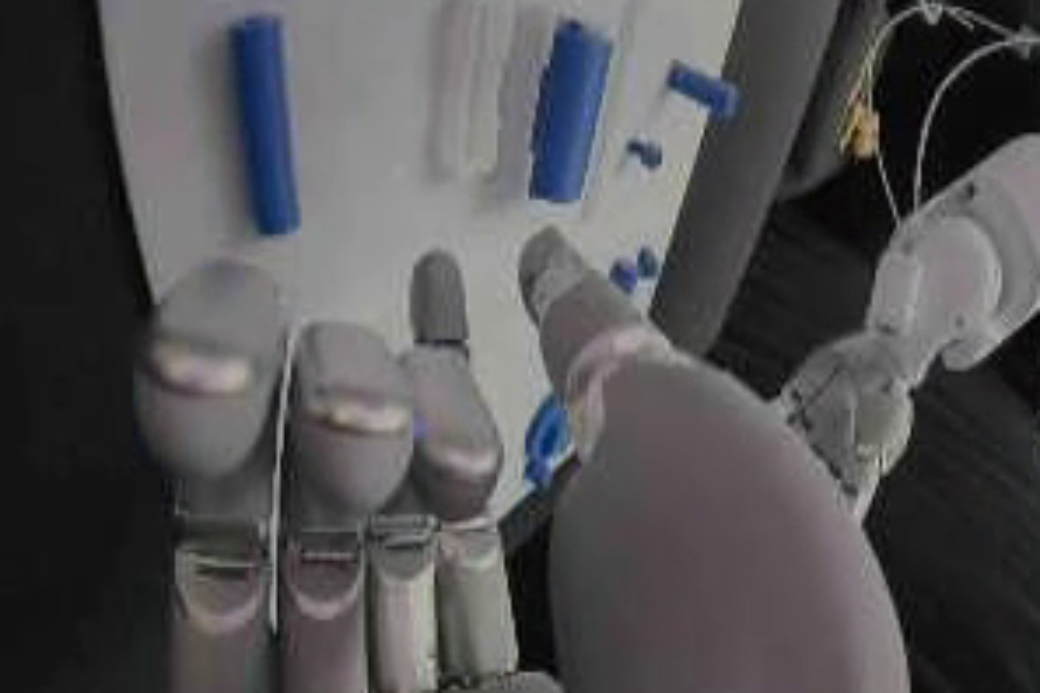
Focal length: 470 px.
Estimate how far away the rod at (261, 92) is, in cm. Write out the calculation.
Actual size: about 5.1 cm
Opposite edges: (254, 15), (275, 235)
Size in pixels = sqrt((275 - 254)^2 + (235 - 15)^2) = 221 px
Depth = focal length * actual size / size in pixels = 470 * 5.1 / 221 = 10.8 cm
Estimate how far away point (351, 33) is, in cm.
12.6
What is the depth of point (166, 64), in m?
0.092
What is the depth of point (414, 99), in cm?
15.6
